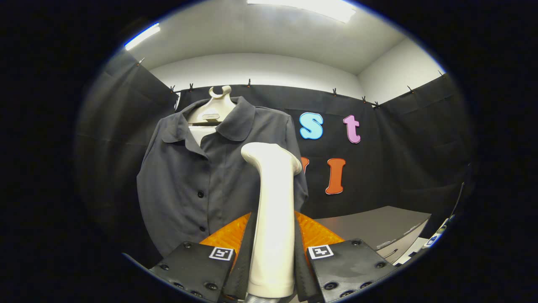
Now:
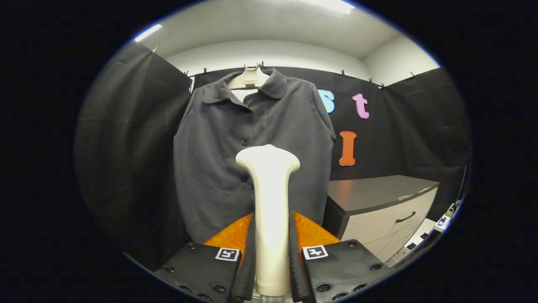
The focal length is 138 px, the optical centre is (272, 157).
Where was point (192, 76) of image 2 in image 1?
[178, 92]
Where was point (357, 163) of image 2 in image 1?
[344, 191]
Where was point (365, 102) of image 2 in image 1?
[356, 124]
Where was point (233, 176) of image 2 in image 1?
[192, 224]
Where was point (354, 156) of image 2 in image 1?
[341, 184]
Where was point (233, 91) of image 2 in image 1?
[191, 129]
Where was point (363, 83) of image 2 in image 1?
[356, 103]
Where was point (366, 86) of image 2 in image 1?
[358, 105]
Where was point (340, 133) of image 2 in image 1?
[328, 161]
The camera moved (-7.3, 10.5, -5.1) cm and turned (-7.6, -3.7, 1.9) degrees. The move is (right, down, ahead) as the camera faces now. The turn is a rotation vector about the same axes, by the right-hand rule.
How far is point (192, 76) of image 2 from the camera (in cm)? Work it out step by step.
Match in image 1: (178, 92)
Lens distortion: too large to triangulate
Depth by eye ~ 107.6 cm
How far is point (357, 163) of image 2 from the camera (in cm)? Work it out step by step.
Match in image 1: (344, 191)
Lens distortion: too large to triangulate
Depth by eye ~ 103.7 cm
